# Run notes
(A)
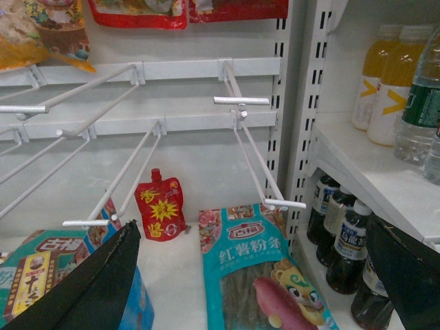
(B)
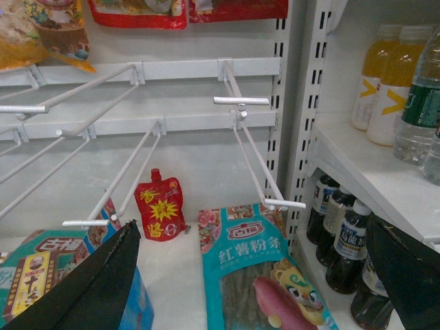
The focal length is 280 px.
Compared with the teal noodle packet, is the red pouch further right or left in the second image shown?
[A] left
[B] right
A
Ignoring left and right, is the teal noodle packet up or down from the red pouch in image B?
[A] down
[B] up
A
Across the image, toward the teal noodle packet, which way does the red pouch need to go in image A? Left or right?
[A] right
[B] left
A
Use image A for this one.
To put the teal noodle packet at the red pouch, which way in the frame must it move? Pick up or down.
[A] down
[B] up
B
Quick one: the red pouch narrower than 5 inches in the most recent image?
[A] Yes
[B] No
A
